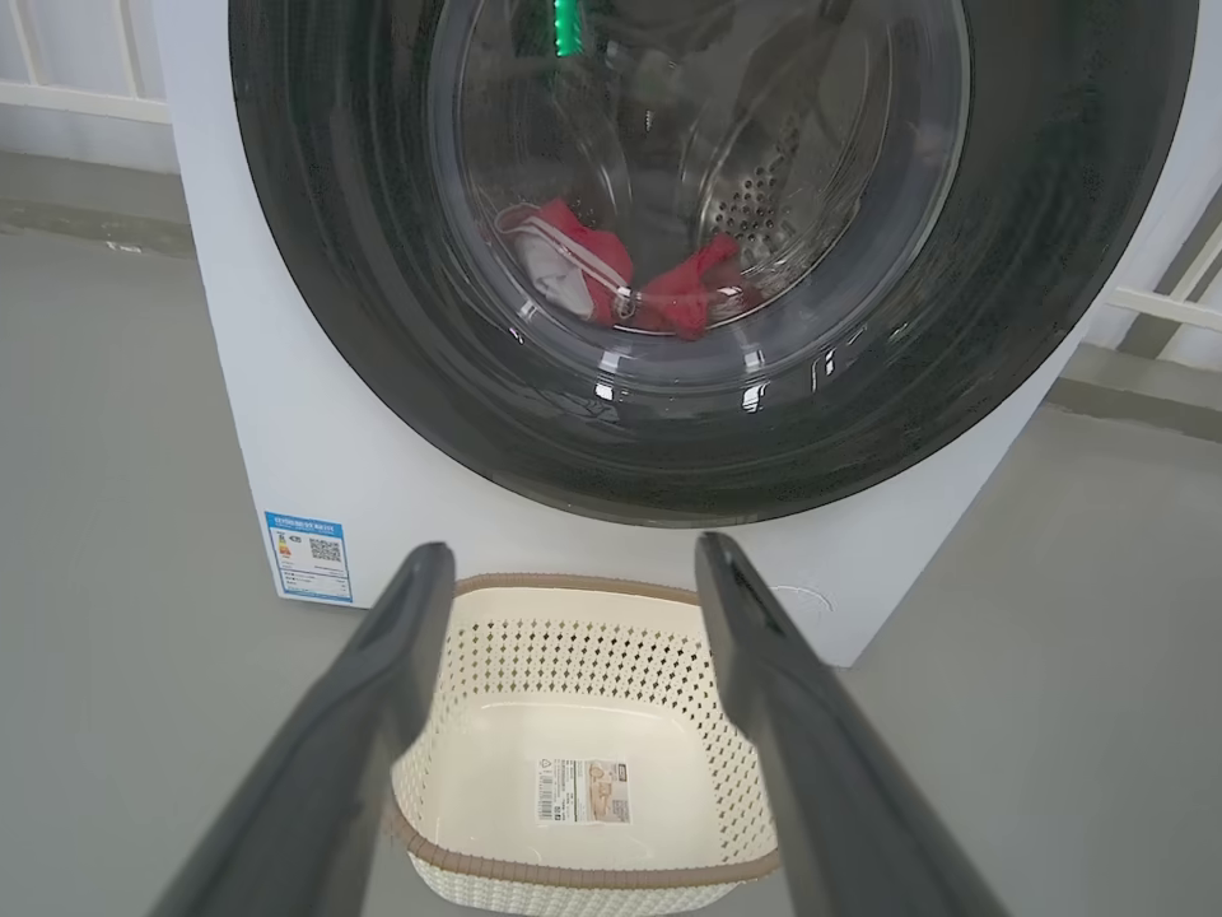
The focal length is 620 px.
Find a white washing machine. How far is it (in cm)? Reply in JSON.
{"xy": [660, 259], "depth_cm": 45.4}
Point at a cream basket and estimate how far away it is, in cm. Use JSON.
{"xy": [574, 683], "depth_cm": 54.9}
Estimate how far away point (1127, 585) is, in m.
0.819
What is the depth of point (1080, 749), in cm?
60.1
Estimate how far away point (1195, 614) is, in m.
0.794
